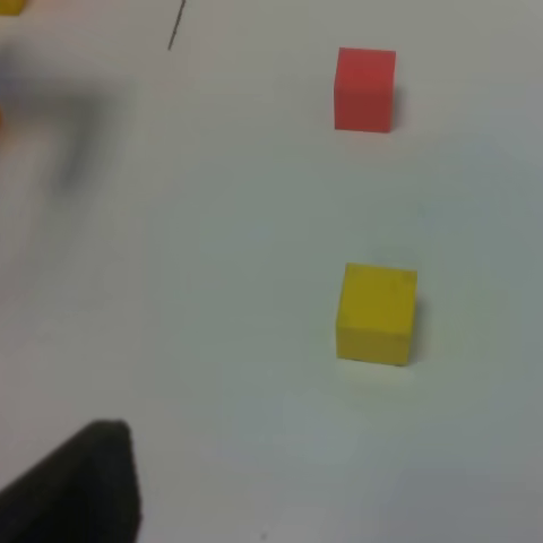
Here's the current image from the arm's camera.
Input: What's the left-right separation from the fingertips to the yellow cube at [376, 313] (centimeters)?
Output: right by 1.4 centimeters
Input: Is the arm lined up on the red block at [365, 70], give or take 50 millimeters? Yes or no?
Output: yes
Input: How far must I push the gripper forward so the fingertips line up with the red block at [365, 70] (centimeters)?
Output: approximately 39.3 centimeters
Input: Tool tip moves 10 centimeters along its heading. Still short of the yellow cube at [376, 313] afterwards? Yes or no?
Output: yes
